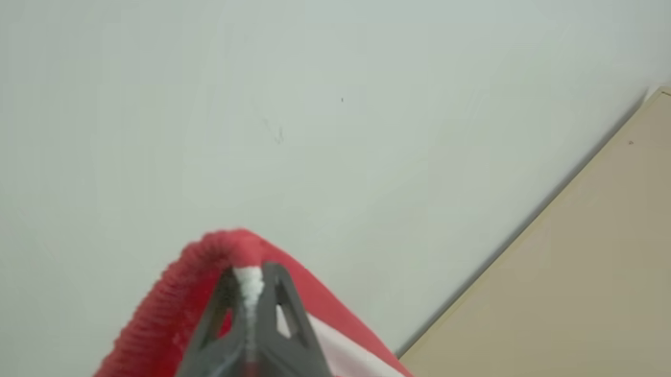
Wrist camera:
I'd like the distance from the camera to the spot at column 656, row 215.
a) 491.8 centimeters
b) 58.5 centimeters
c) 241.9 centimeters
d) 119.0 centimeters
d
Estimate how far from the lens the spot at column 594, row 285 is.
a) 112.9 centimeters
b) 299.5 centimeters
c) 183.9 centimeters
a
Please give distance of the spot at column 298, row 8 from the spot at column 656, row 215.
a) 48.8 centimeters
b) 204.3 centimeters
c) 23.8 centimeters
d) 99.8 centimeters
d
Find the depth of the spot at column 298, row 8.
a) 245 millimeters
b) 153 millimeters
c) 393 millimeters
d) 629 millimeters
d
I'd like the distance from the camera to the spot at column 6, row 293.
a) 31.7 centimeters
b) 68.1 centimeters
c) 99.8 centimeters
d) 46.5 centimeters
d
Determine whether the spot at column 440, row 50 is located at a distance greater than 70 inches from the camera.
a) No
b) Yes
a
